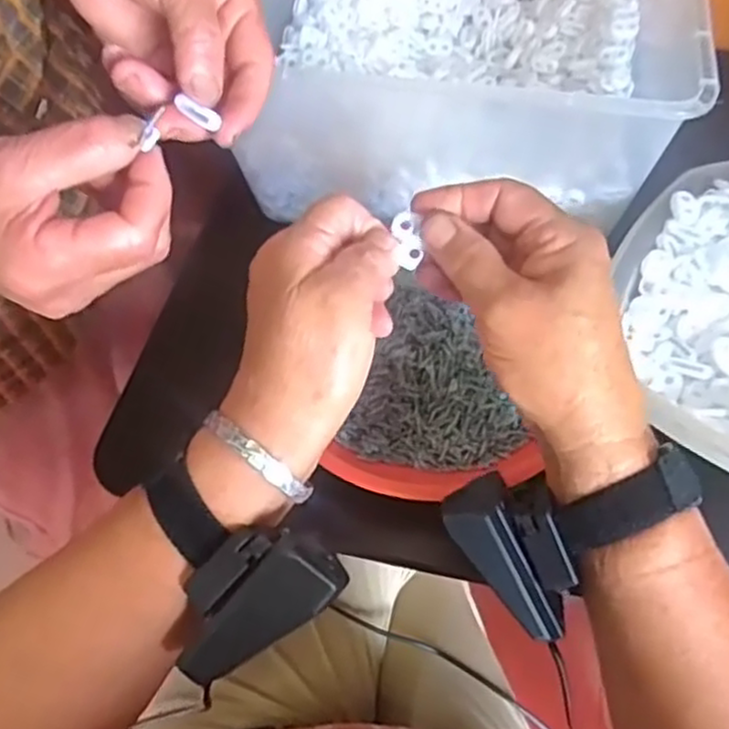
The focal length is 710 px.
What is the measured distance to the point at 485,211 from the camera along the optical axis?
31.5cm

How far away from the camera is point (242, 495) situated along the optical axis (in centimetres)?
28.3

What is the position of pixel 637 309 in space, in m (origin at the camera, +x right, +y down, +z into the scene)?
(0.150, -0.030, 0.391)

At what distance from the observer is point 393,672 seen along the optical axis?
55.5 cm

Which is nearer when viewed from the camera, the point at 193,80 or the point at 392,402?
the point at 193,80

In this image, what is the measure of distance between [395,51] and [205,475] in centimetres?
40.3

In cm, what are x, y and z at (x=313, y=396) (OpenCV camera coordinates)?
(-2.0, 1.3, 28.2)

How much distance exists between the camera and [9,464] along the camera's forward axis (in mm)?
613

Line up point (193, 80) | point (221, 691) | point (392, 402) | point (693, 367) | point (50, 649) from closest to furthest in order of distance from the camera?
point (50, 649), point (193, 80), point (693, 367), point (392, 402), point (221, 691)

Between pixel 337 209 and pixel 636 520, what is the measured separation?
0.585 feet

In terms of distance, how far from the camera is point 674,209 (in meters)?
0.408

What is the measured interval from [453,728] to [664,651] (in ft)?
0.944

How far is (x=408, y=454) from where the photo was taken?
40.5 cm

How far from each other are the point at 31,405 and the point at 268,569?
0.394 m

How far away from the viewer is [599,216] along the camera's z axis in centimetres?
44.3

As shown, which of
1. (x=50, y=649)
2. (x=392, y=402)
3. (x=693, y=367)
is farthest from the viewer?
(x=392, y=402)

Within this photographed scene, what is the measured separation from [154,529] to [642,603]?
0.635ft

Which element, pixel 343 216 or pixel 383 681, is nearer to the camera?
pixel 343 216

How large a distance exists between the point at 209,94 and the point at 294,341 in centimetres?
12.5

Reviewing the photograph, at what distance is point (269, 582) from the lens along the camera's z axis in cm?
27.3

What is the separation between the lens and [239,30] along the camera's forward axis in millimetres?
330

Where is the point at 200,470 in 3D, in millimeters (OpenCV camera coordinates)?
(-66, 42, 285)

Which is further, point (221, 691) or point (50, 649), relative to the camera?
point (221, 691)
